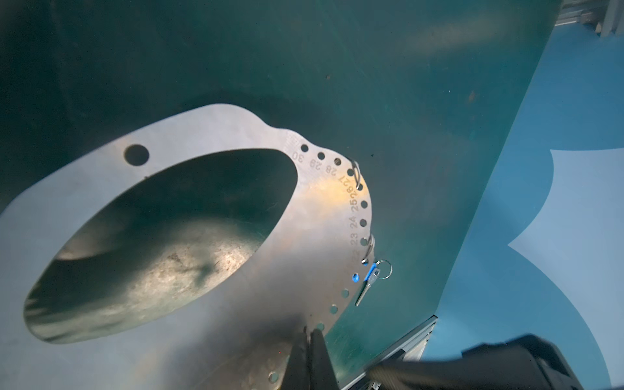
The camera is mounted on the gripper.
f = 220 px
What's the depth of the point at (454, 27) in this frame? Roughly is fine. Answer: Roughly 22 cm
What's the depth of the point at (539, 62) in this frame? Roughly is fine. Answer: Roughly 45 cm
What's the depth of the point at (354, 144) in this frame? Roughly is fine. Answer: Roughly 18 cm
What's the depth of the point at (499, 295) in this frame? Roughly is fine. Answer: Roughly 53 cm
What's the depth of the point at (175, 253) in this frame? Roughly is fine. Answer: Roughly 12 cm
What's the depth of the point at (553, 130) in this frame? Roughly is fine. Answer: Roughly 47 cm
